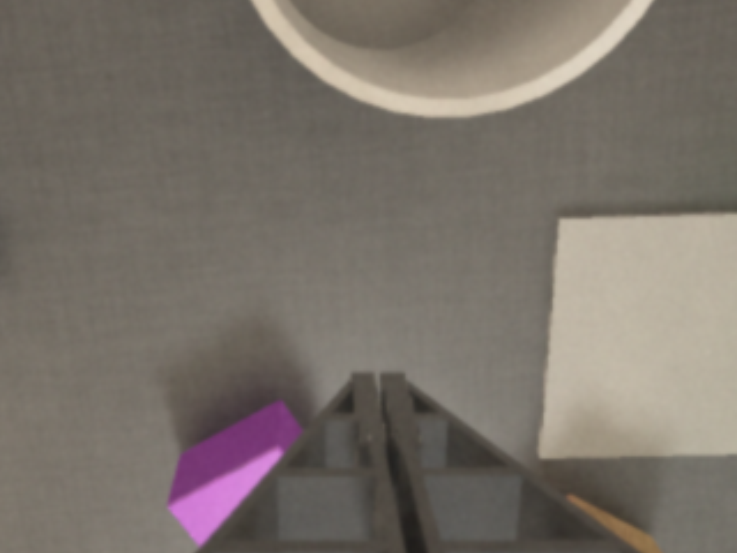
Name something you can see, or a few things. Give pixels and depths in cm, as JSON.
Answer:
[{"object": "block", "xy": [229, 468], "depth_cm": 25.0}, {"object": "tile", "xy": [682, 332], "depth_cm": 27.3}]

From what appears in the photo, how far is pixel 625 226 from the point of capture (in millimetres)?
255

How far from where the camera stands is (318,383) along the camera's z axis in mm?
272

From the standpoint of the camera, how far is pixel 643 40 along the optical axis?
0.771 feet

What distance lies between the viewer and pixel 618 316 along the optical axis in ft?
0.880

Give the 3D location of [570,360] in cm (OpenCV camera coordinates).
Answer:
(7.2, 3.0, 27.3)

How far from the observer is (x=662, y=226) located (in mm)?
257

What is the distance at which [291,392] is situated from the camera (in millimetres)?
273

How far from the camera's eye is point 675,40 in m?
0.236

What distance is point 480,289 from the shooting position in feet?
0.863
